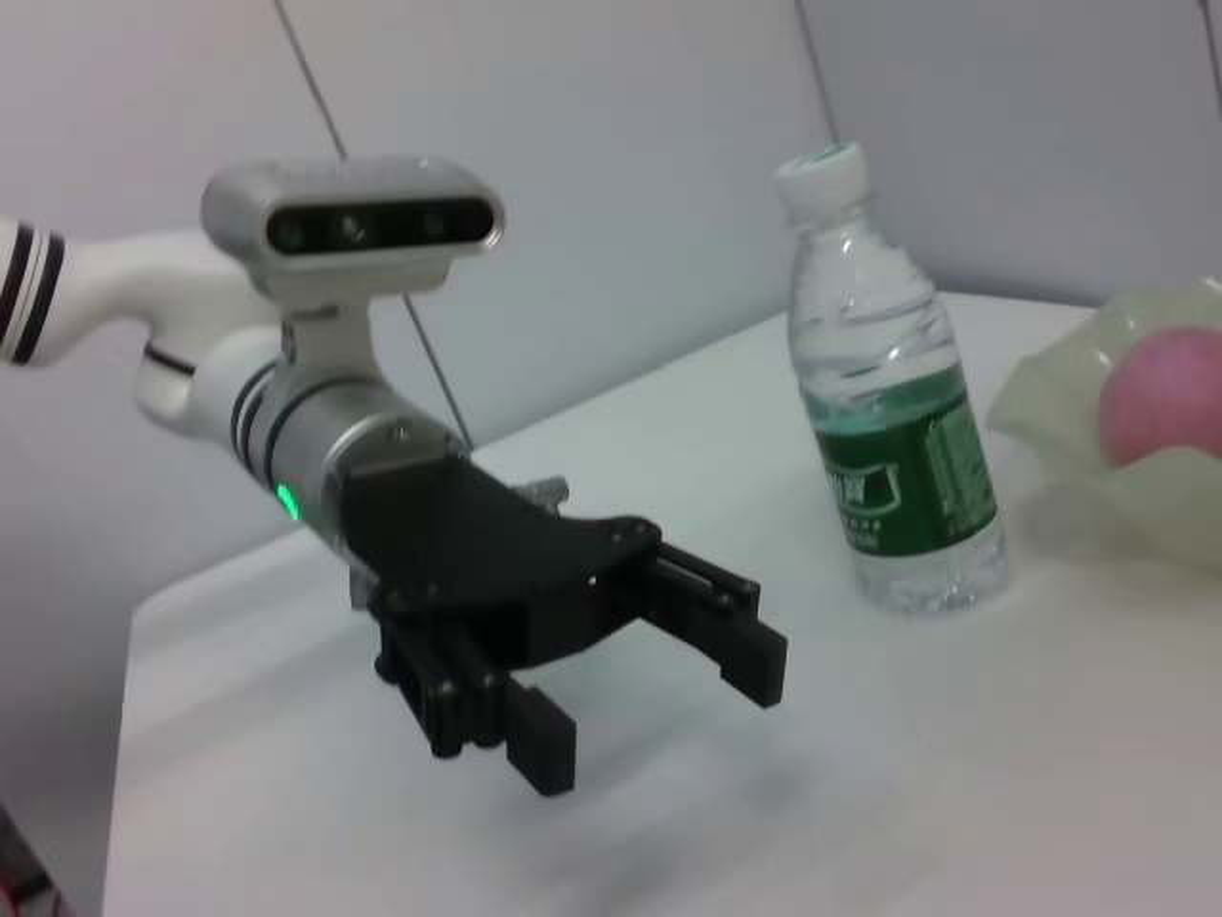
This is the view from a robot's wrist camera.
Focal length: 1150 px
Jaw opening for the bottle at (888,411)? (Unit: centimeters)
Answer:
5.6 centimeters
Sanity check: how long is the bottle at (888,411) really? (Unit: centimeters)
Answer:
17.4 centimeters
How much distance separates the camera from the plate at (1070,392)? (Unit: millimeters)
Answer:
487 millimeters
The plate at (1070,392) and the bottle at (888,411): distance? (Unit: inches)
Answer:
5.0 inches
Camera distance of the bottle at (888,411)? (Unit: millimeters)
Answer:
404 millimeters
